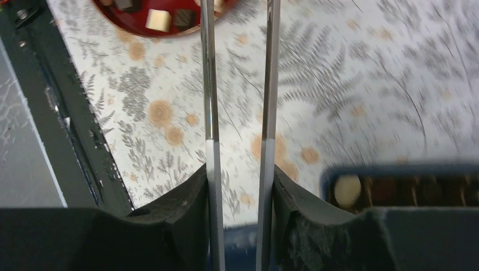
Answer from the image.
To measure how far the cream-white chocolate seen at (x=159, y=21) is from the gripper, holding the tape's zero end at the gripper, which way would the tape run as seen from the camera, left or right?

Left.

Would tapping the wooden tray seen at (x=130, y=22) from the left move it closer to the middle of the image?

Yes.

